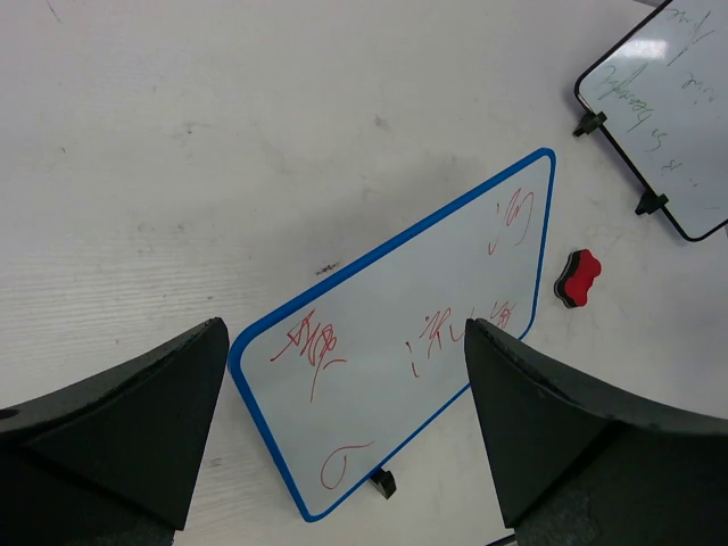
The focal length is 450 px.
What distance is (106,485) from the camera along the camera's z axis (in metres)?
0.079

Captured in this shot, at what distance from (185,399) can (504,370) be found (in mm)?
80

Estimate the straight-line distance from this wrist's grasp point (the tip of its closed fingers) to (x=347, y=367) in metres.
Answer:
0.150

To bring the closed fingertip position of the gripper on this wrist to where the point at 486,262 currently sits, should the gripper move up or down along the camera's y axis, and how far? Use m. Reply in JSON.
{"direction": "up", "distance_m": 0.030}

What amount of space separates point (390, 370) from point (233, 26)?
346mm

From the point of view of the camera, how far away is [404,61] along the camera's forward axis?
0.496 m

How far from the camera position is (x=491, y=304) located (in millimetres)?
392

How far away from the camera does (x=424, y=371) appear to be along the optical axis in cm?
36.3

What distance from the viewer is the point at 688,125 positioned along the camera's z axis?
1.897ft

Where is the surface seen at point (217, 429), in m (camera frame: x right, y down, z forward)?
(-0.114, 0.120, 0.354)

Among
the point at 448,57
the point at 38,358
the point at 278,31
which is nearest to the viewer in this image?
the point at 38,358

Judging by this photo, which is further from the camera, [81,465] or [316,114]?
[316,114]

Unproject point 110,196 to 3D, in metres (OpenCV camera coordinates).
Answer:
(-0.197, -0.064, 0.349)

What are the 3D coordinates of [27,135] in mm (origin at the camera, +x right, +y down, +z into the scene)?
(-250, -107, 332)

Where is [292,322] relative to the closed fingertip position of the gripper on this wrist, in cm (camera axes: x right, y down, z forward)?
(-3.2, 0.7, 9.4)

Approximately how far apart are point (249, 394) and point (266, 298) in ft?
0.495

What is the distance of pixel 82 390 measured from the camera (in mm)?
86

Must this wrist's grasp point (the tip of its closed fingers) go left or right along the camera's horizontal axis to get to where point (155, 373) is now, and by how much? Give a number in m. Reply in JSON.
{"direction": "left", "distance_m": 0.040}

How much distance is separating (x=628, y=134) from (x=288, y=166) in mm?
465

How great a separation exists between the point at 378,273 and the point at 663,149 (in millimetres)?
533

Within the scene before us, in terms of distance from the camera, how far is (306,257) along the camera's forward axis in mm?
410

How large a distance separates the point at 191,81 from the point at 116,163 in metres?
0.100

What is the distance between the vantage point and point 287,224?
16.03 inches

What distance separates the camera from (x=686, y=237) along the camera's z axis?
2.079ft

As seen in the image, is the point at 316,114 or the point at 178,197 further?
the point at 316,114

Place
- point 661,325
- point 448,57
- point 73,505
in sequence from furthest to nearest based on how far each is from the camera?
point 661,325 → point 448,57 → point 73,505

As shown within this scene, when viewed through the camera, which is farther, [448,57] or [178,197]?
[448,57]
